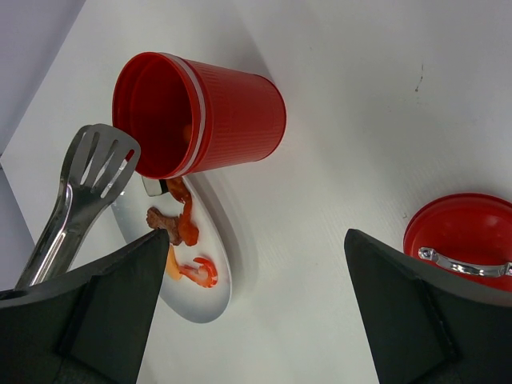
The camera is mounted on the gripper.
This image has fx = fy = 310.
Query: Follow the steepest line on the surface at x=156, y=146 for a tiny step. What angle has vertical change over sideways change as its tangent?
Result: 86°
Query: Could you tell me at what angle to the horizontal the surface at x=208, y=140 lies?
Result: 87°
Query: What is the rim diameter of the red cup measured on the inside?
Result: 10 cm
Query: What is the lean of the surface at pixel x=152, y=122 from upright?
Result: 5°
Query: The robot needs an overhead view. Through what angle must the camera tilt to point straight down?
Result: 35°
